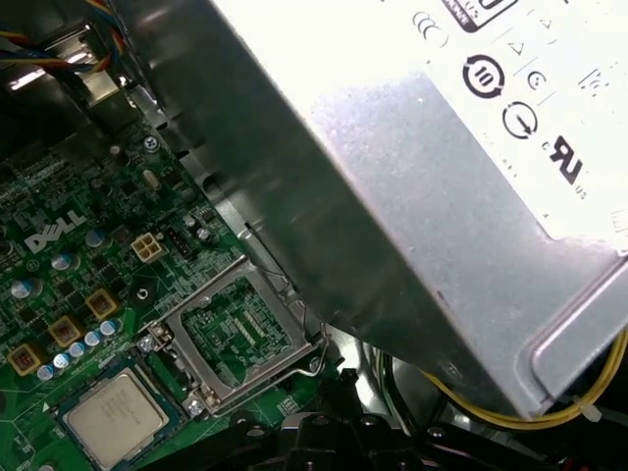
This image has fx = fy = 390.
The estimated depth of the white label seen at (x=500, y=132) from the camera is 6 cm.
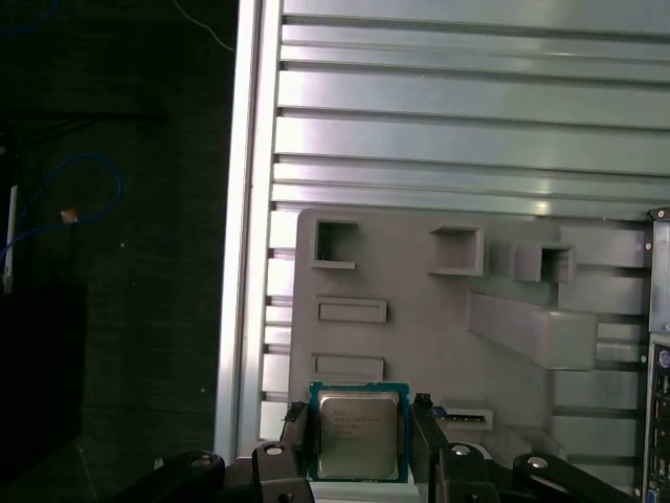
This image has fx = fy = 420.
The estimated depth of the cpu seen at (x=359, y=435) from the camera is 15 cm.
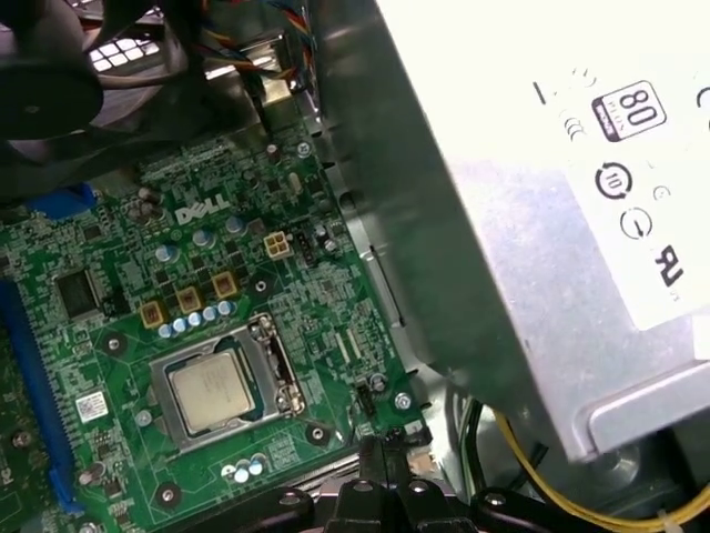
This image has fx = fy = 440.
The estimated depth of point (x=38, y=444) from the camera is 19 cm.
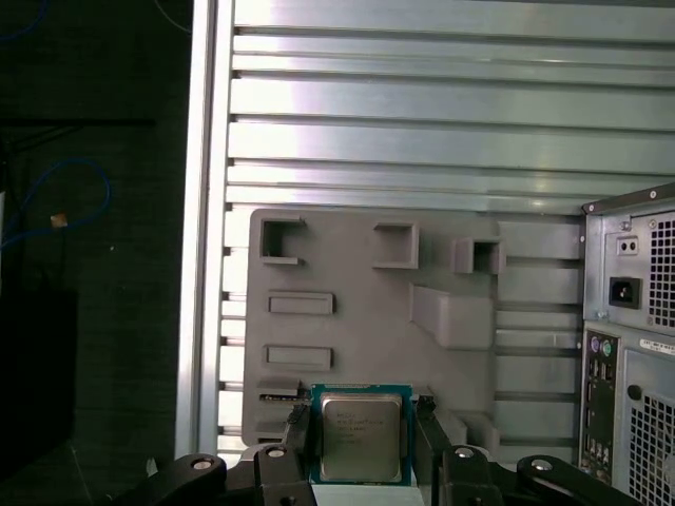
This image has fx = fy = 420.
The estimated depth of the cpu seen at (x=361, y=438) from the camera is 15 cm.
